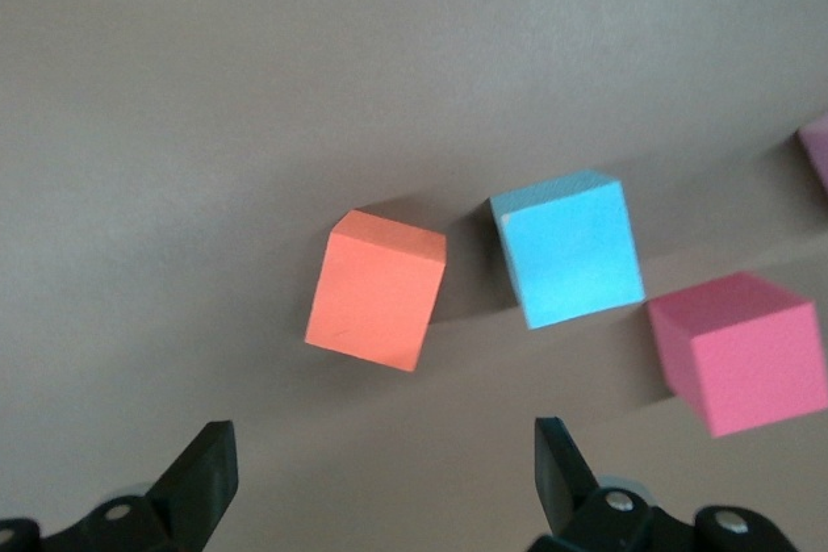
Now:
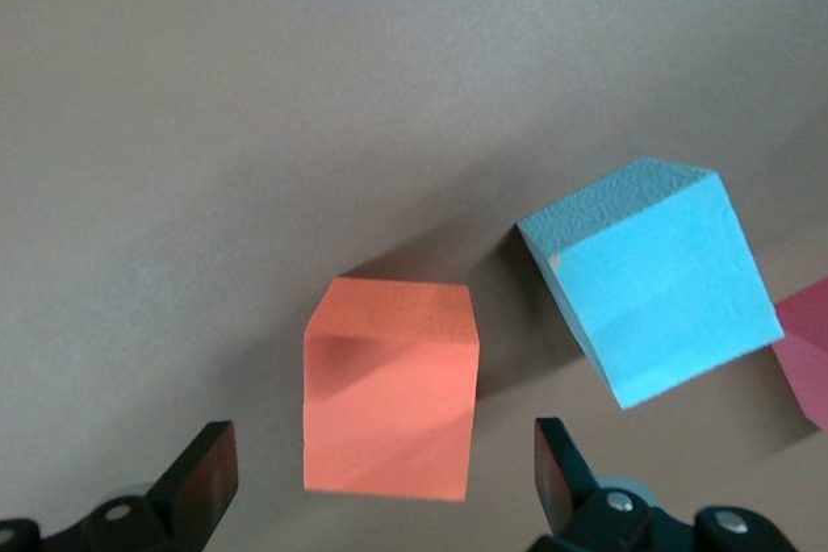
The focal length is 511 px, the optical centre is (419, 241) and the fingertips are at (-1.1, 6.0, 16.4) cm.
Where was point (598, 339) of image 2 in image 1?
[523, 275]
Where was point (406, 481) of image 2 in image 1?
[376, 350]
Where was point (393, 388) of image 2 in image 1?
[380, 282]
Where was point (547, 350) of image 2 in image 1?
[492, 296]
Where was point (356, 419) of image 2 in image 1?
[351, 299]
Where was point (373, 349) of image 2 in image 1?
[373, 253]
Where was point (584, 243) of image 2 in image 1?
[526, 210]
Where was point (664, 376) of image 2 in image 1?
[563, 311]
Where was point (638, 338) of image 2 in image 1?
[550, 280]
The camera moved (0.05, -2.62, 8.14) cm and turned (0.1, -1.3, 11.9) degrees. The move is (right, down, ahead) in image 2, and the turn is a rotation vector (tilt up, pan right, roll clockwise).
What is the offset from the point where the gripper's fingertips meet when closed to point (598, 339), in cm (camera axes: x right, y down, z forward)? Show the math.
Match in image 1: (523, 275)
Lens distortion: small
Without the rotation = (523, 275) rotated by (-0.1, 1.3, -11.9) degrees = (540, 253)
Disparity in y = 253 − 339 = -86 px
Pixels from centre = 253 − 241 = 12 px
Depth = (focal length × move down − pixels from centre × move ahead) ÷ disparity = (511 × (-2.62) − 12 × 8.14) ÷ (-86) = (-1338.82 − 97.68) ÷ (-86) = -1436.5 ÷ (-86) = 16.7 cm
Right of the camera = (x − centre x) × depth ÷ focal length = (598 − 419) × 16.7 ÷ 511 = 5.8 cm
Down from the camera = (y − centre y) × depth ÷ focal length = (339 − 241) × 16.7 ÷ 511 = 3.2 cm
From the fingertips = (right, down, depth) − fingertips = (5.8, 3.2, 16.7) − (-1.1, 6.0, 16.4) = (6.9, -2.8, 0.3) cm
Would closing now pinch that exact spot? no
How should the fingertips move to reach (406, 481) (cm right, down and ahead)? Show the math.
Match in image 1: (376, 350)
Lens distortion: small
Without the rotation = (376, 350) rotated by (-0.1, 1.3, -11.9) degrees = (411, 356)
Disparity in y = 356 − 481 = -125 px
Pixels from centre = 356 − 241 = 115 px
Depth = (focal length × move down − pixels from centre × move ahead) ÷ disparity = (511 × (-2.62) − 115 × 8.14) ÷ (-125) = (-1338.82 − 936.1) ÷ (-125) = -2274.92 ÷ (-125) = 18.2 cm
Right of the camera = (x − centre x) × depth ÷ focal length = (406 − 419) × 18.2 ÷ 511 = -0.5 cm
Down from the camera = (y − centre y) × depth ÷ focal length = (481 − 241) × 18.2 ÷ 511 = 8.5 cm
From the fingertips = (right, down, depth) − fingertips = (-0.5, 8.5, 18.2) − (-1.1, 6.0, 16.4) = (0.6, 2.5, 1.8) cm
Would closing now pinch that exact spot? no
